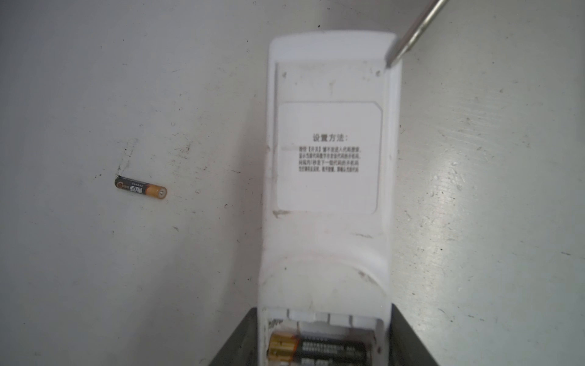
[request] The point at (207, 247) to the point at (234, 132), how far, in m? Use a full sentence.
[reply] The point at (207, 247) and the point at (234, 132) are 0.098m apart.
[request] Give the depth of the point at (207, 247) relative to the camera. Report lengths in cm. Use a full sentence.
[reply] From the lens, the point at (207, 247) is about 17.1cm away.
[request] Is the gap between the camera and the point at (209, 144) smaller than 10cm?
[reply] no
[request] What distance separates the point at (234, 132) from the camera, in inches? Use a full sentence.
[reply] From the lens, the point at (234, 132) is about 7.4in away.
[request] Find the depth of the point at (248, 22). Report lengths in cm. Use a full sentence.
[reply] Seen from the camera, the point at (248, 22) lies at a depth of 20.9cm.
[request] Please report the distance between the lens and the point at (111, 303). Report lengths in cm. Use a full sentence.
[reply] The point at (111, 303) is at a depth of 17.0cm.
